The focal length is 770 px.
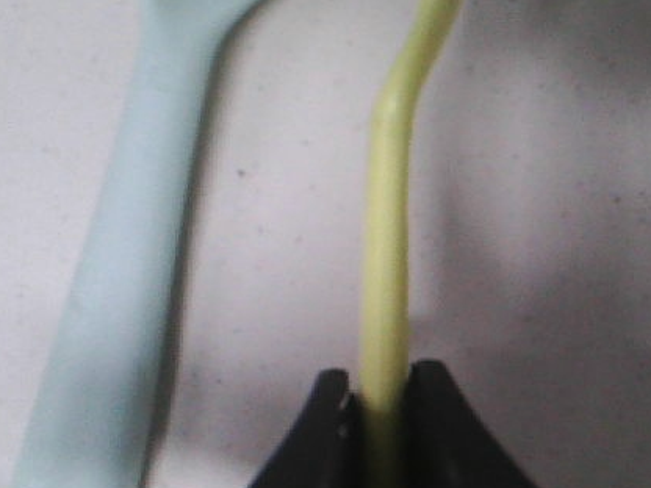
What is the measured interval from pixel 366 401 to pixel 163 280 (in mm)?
48

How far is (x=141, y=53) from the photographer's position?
0.13 metres

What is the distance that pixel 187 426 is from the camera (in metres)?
0.15

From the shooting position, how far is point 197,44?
0.13m

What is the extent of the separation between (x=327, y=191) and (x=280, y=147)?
0.01 metres

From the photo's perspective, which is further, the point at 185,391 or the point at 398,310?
the point at 185,391

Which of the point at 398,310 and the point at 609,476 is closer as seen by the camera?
the point at 398,310

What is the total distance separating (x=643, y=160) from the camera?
5.18 inches

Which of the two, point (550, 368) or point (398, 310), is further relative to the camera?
point (550, 368)

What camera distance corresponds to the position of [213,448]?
147 mm

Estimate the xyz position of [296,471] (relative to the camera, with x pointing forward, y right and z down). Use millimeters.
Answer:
(85, -3, 25)

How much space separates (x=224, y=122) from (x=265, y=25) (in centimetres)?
1.9

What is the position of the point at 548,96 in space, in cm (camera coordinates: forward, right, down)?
(13.4, 4.0, -2.6)

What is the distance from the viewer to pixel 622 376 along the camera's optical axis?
135mm

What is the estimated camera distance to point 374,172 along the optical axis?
0.12 m

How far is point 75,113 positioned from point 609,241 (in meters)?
0.10

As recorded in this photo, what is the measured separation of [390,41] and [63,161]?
0.208 feet

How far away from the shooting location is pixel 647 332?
0.439 feet

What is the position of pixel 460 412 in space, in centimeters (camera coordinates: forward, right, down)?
(9.7, 1.7, 2.1)

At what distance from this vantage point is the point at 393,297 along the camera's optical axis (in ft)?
0.37

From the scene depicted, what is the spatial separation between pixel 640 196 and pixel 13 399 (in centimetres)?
12.0
